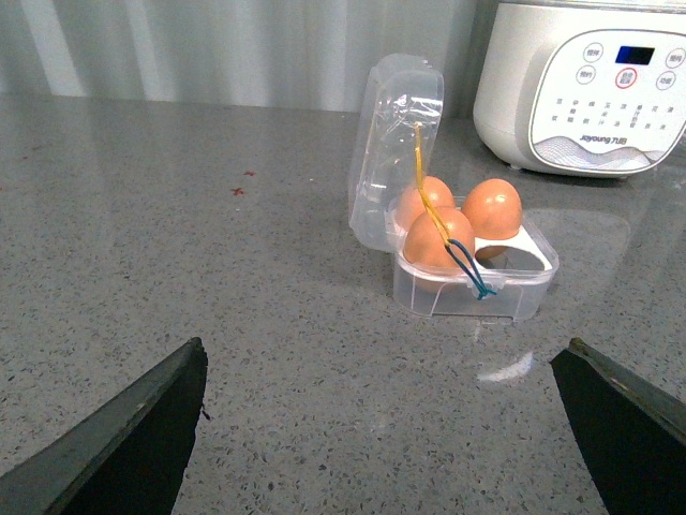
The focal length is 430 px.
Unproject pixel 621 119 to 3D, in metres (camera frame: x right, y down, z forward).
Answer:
(0.270, -0.140, 0.411)

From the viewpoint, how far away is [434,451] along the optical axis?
18.4 centimetres

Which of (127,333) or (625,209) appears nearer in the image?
(127,333)

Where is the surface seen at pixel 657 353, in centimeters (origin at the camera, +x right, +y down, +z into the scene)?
(18.2, 5.1, 24.4)

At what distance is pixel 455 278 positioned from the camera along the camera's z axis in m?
0.239

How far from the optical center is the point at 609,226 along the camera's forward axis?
1.261 ft

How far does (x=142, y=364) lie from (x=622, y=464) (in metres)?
0.207

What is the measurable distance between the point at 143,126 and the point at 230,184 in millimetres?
252

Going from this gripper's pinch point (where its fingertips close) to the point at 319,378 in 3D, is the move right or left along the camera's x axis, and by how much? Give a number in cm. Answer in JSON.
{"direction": "left", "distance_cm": 2.0}

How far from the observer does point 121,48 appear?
0.654m

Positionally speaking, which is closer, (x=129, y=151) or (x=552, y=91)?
(x=552, y=91)

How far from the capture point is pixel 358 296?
27.4cm

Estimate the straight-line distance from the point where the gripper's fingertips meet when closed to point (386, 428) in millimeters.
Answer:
105

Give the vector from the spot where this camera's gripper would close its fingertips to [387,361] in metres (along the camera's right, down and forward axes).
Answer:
(0.015, 0.030, 0.126)

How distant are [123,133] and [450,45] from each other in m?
0.482

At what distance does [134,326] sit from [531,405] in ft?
0.704

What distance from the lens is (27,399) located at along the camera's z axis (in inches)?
7.73

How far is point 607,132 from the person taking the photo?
0.417 meters

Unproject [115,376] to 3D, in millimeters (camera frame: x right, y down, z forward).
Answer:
(-112, 55, 210)

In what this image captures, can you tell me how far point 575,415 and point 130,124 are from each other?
634mm

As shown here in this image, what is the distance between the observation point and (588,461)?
0.090 meters

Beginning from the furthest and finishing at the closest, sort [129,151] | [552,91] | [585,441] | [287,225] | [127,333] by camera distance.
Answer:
1. [129,151]
2. [552,91]
3. [287,225]
4. [127,333]
5. [585,441]

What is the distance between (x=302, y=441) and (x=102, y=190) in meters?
0.324

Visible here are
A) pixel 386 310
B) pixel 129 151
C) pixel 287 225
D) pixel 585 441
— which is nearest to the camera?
pixel 585 441

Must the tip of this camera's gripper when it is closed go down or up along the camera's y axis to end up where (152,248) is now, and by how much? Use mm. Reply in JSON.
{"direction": "up", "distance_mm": 33}

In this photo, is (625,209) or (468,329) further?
(625,209)

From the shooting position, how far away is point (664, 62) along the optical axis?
1.255ft
